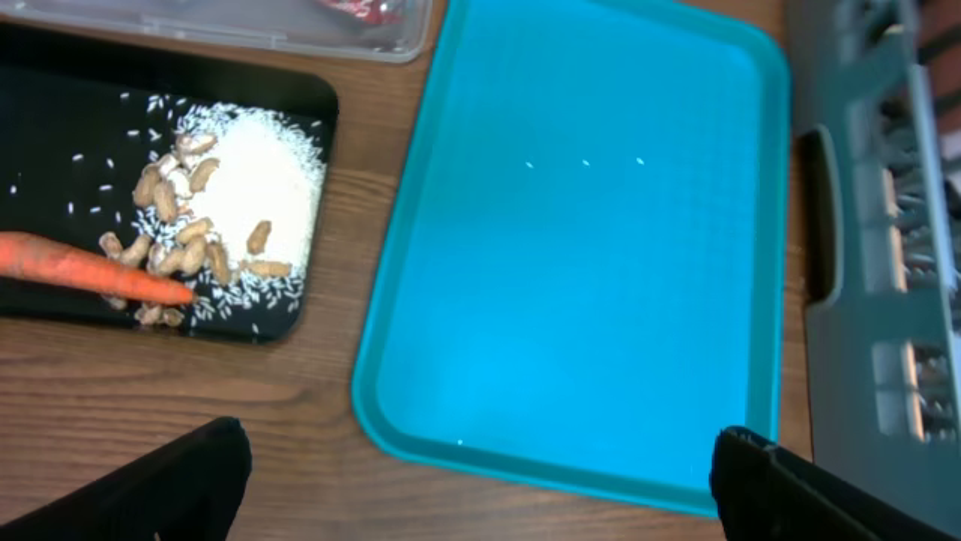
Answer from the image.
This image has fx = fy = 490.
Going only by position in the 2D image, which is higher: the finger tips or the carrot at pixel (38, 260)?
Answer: The carrot at pixel (38, 260) is higher in the 2D image.
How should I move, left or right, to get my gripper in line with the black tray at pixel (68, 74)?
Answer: That's left.
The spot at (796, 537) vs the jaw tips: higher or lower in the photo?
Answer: The spot at (796, 537) is lower in the photo.
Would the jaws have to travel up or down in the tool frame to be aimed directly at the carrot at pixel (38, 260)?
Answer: In gripper coordinates, the vertical direction toward the carrot at pixel (38, 260) is down.
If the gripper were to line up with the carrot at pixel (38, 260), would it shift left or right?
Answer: I'd say left.
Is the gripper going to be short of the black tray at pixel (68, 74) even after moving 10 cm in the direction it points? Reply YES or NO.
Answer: YES
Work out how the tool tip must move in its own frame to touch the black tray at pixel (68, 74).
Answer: The gripper should go 29.4 cm left, 4.7 cm up and 29.8 cm forward.
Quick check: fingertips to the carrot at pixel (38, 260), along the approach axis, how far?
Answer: Approximately 19.1 cm.
